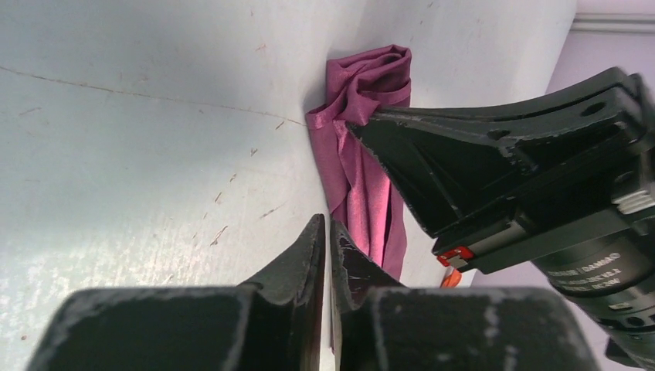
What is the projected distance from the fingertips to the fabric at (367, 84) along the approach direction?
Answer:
around 84 millimeters
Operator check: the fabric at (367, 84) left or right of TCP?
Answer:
right
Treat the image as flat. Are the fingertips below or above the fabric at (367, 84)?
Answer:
below
